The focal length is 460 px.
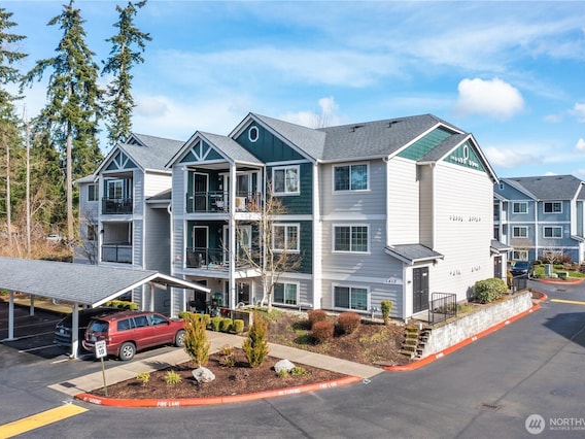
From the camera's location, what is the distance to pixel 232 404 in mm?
13516

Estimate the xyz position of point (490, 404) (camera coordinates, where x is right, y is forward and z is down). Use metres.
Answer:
(5.78, 13.57, 5.39)

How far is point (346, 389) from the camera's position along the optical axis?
49.2 ft

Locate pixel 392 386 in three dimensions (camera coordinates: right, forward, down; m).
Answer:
(3.29, 15.23, 5.48)

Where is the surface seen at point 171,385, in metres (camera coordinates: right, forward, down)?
(-3.84, 14.71, 5.27)

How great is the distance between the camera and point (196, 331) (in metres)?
15.9

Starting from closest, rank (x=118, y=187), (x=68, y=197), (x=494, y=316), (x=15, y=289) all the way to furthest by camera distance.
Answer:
(x=15, y=289) → (x=494, y=316) → (x=118, y=187) → (x=68, y=197)

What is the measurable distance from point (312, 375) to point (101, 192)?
876 inches

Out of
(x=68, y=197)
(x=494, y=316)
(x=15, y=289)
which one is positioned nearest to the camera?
(x=15, y=289)

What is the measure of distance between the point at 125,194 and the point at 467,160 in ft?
73.5

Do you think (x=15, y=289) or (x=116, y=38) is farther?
(x=116, y=38)

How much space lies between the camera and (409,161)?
79.8ft

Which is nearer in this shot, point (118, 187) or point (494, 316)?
point (494, 316)

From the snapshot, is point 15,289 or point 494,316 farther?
point 494,316

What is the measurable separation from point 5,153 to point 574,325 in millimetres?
48871

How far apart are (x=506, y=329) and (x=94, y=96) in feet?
148

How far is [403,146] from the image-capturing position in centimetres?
2320

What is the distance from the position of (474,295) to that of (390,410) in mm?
17270

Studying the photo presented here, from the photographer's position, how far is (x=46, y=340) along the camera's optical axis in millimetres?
21683

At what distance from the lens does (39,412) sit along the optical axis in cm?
1294

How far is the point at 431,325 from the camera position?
2065cm

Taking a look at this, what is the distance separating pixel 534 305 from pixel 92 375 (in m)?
28.0

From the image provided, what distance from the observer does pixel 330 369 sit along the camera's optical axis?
16.8m
